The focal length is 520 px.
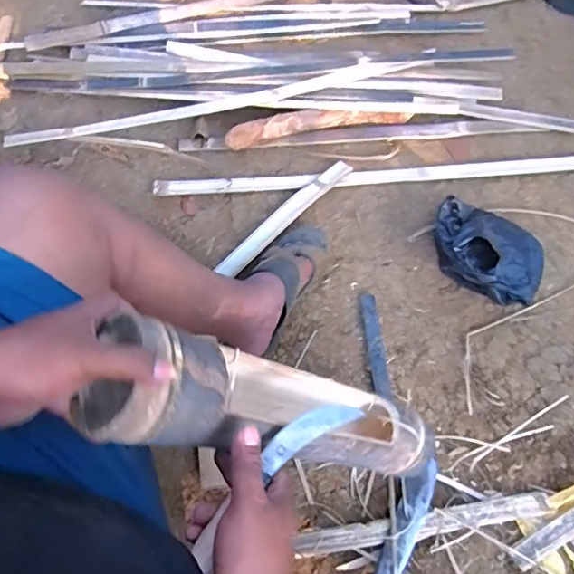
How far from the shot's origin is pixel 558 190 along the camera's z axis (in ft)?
3.373

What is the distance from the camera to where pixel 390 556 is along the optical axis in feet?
2.266

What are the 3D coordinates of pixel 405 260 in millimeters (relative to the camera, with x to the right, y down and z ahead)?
(213, -49, 942)

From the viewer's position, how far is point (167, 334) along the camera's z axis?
1.258 feet

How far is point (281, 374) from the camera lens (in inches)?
21.05

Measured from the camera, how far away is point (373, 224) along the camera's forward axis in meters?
0.984

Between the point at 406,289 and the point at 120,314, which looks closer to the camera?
the point at 120,314

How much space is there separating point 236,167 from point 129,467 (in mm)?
715

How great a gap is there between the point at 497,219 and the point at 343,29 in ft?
2.053

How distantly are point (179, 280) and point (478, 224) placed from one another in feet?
1.744

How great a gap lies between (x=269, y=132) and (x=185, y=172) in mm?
187

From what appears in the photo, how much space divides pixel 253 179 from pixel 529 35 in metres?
0.786

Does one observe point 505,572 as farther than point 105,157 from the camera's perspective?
No

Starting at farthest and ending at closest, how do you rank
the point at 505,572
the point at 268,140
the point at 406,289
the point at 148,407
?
1. the point at 268,140
2. the point at 406,289
3. the point at 505,572
4. the point at 148,407

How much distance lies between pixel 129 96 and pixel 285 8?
45.9 centimetres

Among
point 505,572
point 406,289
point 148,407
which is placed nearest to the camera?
point 148,407

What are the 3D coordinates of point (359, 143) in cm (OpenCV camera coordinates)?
(14.8, -29.4, 106.0)

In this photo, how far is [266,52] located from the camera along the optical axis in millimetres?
1155

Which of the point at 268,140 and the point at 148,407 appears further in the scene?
the point at 268,140

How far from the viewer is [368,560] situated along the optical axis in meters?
0.703

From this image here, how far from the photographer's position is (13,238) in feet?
1.390

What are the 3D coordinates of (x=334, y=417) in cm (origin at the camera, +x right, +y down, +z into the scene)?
(4.3, 11.8, 46.8)

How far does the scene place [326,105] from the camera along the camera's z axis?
41.76 inches
